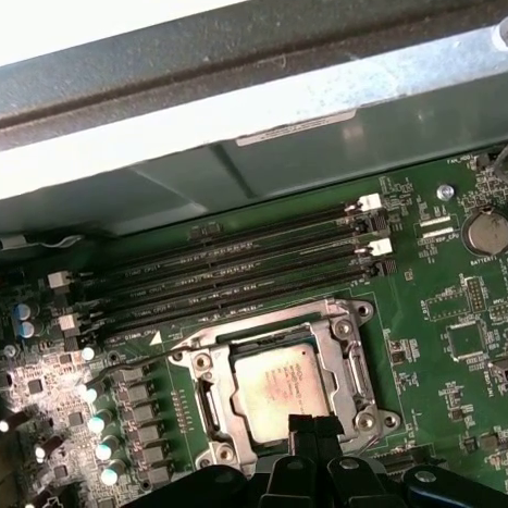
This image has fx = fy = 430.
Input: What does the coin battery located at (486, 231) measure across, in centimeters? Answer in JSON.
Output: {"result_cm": 2.2}
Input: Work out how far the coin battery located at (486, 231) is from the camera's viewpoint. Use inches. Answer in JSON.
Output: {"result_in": 7.9}
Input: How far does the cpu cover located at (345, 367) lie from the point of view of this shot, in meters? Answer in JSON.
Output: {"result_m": 0.203}
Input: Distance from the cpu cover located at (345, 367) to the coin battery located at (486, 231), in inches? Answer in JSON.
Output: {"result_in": 3.6}
